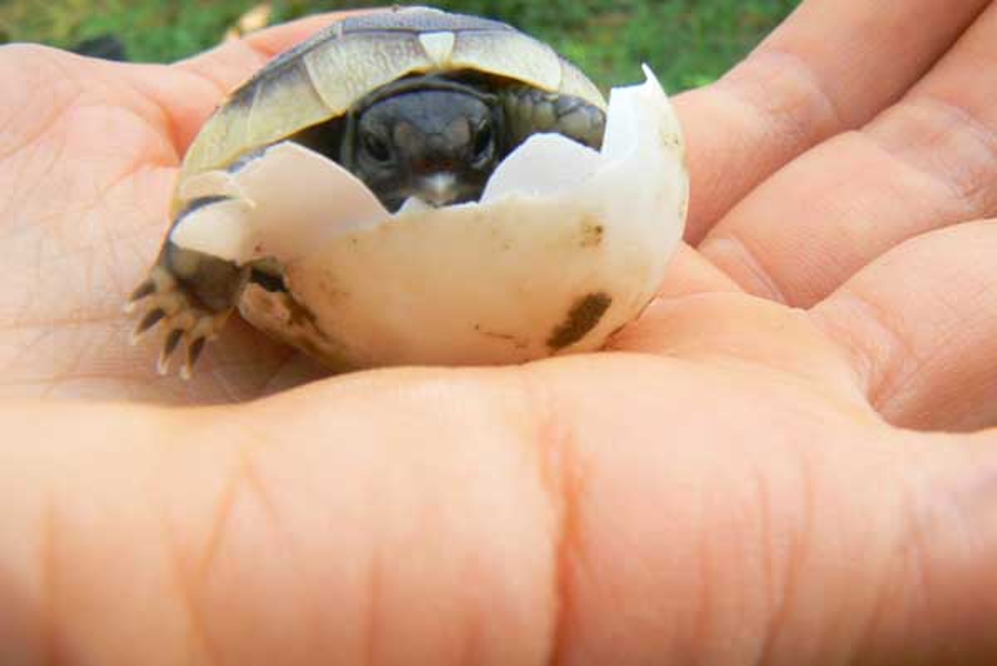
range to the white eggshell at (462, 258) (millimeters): 118
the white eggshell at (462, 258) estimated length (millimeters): 34
